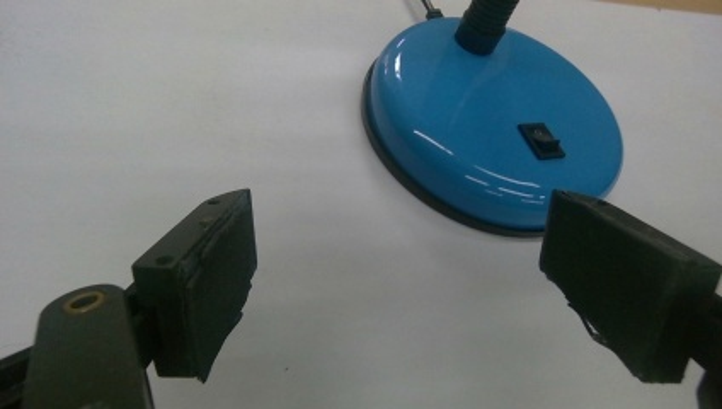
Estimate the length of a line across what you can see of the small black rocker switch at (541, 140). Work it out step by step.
True span ≈ 2.1 cm
Edge pixels: (529, 123), (554, 158)
Span in the image = √((554 - 529)² + (158 - 123)²) = 43 px
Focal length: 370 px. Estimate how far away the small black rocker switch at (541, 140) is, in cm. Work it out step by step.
Distance from the camera = focal length · true span / span in the image = 370 · 2.1 / 43 = 18.1 cm
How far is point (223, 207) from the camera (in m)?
0.09
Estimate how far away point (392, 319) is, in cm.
13.9
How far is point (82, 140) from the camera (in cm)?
15.4
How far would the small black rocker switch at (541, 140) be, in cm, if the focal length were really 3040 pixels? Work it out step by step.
Distance from the camera = focal length · true span / span in the image = 3040 · 2.1 / 43 = 148.5 cm
